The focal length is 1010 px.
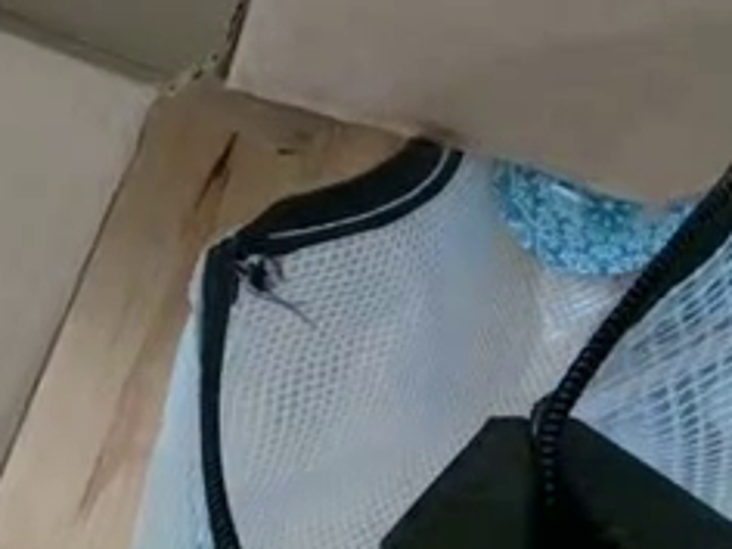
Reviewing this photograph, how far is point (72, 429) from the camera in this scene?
1.207ft

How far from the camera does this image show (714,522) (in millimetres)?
76

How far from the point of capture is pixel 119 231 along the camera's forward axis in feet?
1.19

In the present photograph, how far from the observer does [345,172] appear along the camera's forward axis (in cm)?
34.3

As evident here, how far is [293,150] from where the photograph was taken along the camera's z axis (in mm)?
346

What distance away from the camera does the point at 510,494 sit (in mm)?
83

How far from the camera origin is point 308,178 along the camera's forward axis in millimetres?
345

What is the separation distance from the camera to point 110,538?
36.5 cm
